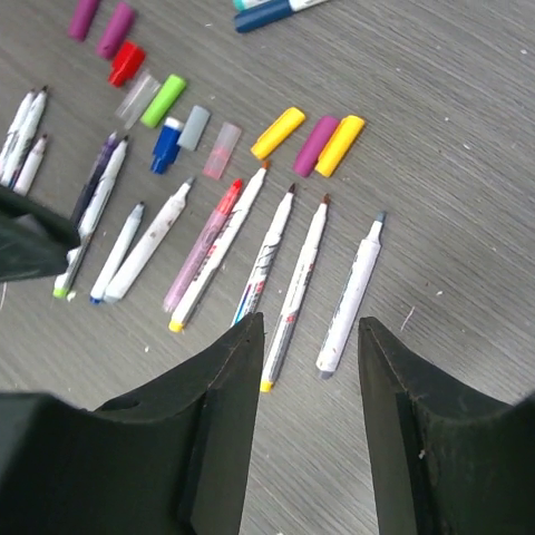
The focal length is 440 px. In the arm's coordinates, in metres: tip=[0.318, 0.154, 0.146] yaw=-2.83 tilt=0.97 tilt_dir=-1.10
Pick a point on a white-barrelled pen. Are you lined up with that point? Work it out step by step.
White-barrelled pen: pixel (115, 259)
Going straight down, the gripper lands at: (362, 315)
Error right in the image ≈ -0.182 m
Error up in the image ≈ 0.042 m
Image right, in the arm's axes = (cos(yaw), sin(yaw)) = (cos(-2.83), sin(-2.83)) = (-0.952, -0.307)
Image up, in the arm's axes = (-sin(yaw), cos(yaw)) = (0.307, -0.952)
Move = error right × image right + error up × image up = -0.182 × (-0.952, -0.307) + 0.042 × (0.307, -0.952) = (0.186, 0.016) m
Target = tip + move = (0.318, 0.154) + (0.186, 0.016) = (0.504, 0.170) m
Length of the move = √(0.186² + 0.016²) = 0.187 m
Lined up (within 0.02 m)? 0.187 ≥ 0.02, so no
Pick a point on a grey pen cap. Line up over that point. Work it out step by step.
Grey pen cap: pixel (200, 116)
Going straight down, the gripper lands at: (362, 315)
Error right in the image ≈ -0.111 m
Error up in the image ≈ 0.140 m
Image right, in the arm's axes = (cos(yaw), sin(yaw)) = (cos(-2.83), sin(-2.83)) = (-0.952, -0.307)
Image up, in the arm's axes = (-sin(yaw), cos(yaw)) = (0.307, -0.952)
Move = error right × image right + error up × image up = -0.111 × (-0.952, -0.307) + 0.140 × (0.307, -0.952) = (0.149, -0.099) m
Target = tip + move = (0.318, 0.154) + (0.149, -0.099) = (0.467, 0.055) m
Length of the move = √(0.149² + (-0.099)²) = 0.179 m
Lined up before moving (within 0.02 m)? 0.179 ≥ 0.02, so no
